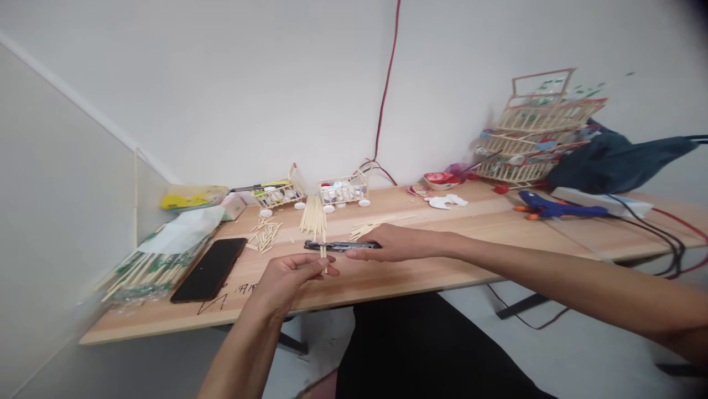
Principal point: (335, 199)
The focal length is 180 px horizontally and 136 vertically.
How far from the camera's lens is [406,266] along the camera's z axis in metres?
0.313

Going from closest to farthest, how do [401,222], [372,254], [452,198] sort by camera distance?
1. [372,254]
2. [401,222]
3. [452,198]

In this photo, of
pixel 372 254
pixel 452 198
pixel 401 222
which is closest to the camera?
pixel 372 254

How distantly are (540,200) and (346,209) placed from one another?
1.458ft

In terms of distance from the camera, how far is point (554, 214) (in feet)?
1.220

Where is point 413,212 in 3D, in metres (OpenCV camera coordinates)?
(0.201, 0.046, 0.454)

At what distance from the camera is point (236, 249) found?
39.5cm

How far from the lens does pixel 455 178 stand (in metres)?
0.529

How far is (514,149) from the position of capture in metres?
0.448

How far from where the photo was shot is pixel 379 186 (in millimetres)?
583

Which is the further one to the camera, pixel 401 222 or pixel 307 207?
pixel 307 207

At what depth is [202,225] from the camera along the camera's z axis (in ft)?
1.426

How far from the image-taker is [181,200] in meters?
0.456

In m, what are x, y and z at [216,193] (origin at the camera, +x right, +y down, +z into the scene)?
(-0.325, -0.021, 0.476)

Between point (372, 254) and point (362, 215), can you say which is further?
point (362, 215)

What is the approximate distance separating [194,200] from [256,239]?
0.711 ft

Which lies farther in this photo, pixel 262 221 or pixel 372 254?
pixel 262 221

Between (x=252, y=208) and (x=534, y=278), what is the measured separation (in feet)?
2.031

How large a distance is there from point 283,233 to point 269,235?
37mm

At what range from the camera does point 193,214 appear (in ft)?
1.496

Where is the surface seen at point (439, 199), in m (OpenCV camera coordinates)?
(0.285, 0.001, 0.482)

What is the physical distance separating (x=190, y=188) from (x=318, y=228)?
15.58 inches

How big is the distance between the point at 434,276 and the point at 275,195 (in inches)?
16.38
